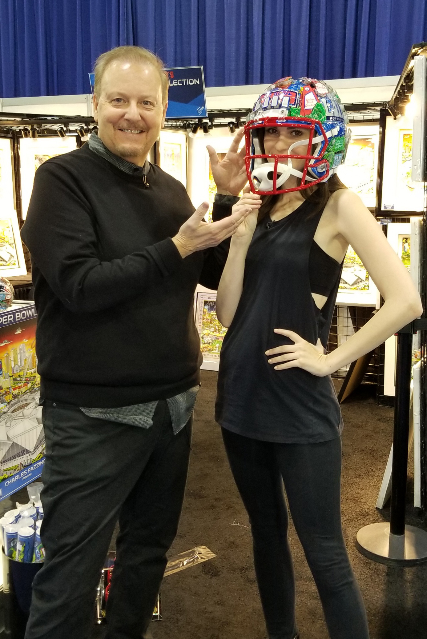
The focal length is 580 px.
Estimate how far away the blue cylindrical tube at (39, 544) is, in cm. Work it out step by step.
Endpoints: (41, 522), (37, 562)
Real size: about 12.6 cm
Size in the image = sqrt((41 - 37)^2 + (562 - 522)^2) = 40 px
Distance from the camera = focal length * real size / size in the image = 580 * 12.6 / 40 = 182.7 cm
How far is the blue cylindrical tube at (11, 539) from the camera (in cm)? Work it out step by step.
Endpoints: (10, 523), (10, 558)
Real size: about 10.8 cm
Size in the image = 558 - 523 = 35 px
Distance from the camera = focal length * real size / size in the image = 580 * 10.8 / 35 = 179.0 cm
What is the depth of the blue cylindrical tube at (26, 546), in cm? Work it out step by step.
Endpoints: (26, 526), (24, 562)
Real size: about 11.0 cm
Size in the image = sqrt((26 - 24)^2 + (562 - 526)^2) = 36 px
Distance from the camera = focal length * real size / size in the image = 580 * 11.0 / 36 = 177.2 cm
